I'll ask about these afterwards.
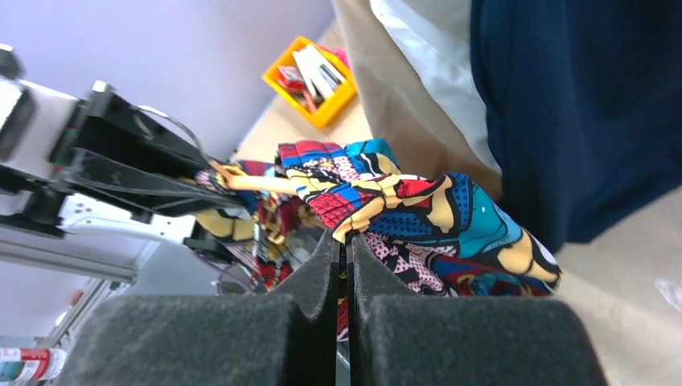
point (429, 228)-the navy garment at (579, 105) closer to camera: point (429, 228)
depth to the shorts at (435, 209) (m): 0.155
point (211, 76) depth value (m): 0.746
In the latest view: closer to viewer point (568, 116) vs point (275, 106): point (568, 116)
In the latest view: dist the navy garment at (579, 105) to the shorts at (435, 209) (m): 0.140
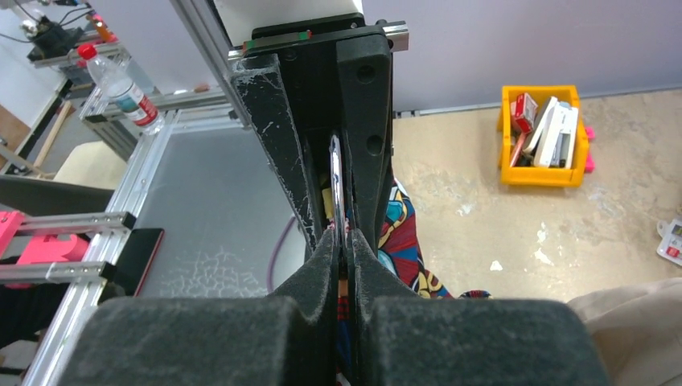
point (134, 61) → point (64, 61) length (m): 0.510
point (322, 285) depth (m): 0.085
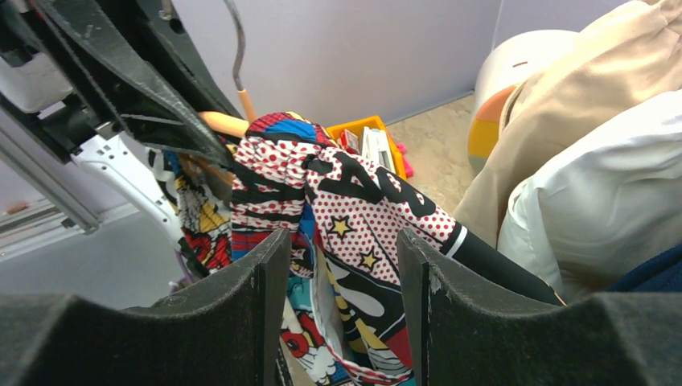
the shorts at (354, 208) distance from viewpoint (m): 0.159
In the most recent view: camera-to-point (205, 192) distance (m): 0.289
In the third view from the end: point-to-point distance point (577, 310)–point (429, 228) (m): 0.358
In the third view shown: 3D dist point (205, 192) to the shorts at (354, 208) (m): 0.178
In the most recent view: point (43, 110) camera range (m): 0.465
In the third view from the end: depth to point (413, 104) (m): 0.323
